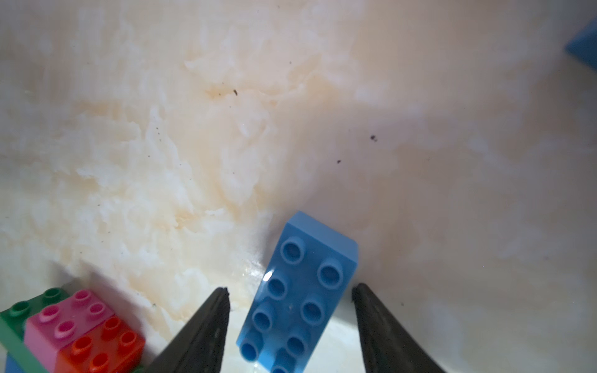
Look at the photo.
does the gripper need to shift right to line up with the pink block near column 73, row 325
No

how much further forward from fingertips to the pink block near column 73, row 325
~1.7 centimeters

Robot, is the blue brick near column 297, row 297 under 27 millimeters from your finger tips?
Yes

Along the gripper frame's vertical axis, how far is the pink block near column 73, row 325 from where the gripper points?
4.9 centimeters down

